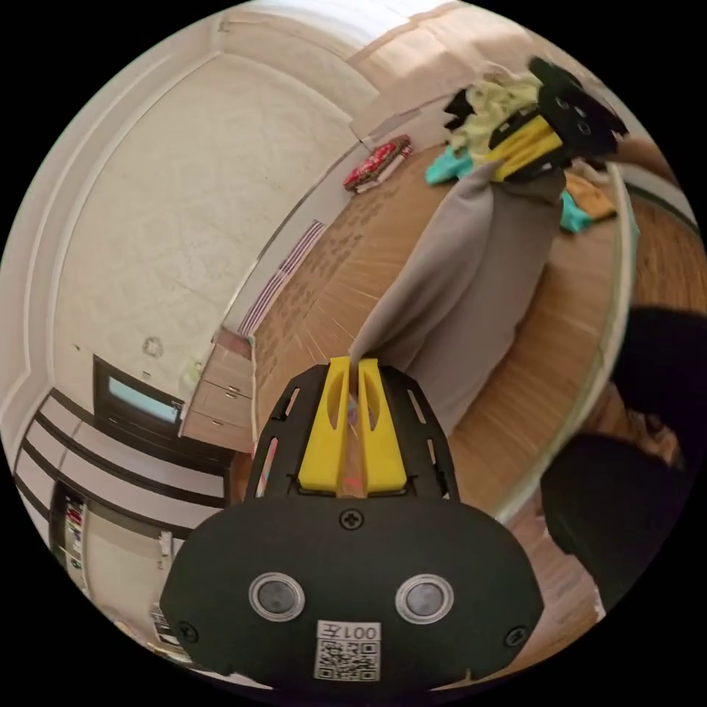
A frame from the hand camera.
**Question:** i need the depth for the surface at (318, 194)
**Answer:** 1.45m

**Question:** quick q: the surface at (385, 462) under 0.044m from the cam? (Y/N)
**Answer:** N

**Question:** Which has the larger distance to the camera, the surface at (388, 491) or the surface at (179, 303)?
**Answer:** the surface at (179, 303)

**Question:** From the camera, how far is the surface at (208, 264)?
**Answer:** 1.39m

